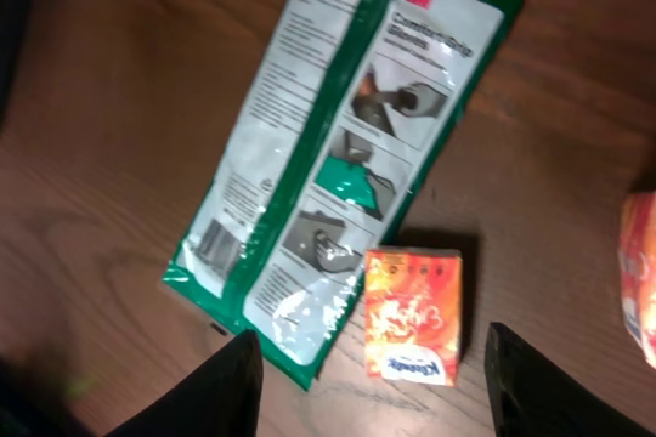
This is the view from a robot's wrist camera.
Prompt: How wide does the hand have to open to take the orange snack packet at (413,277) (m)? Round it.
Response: About 0.05 meters across.

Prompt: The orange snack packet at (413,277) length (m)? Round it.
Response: Roughly 0.07 meters.

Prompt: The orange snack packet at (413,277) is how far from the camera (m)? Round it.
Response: About 0.21 meters.

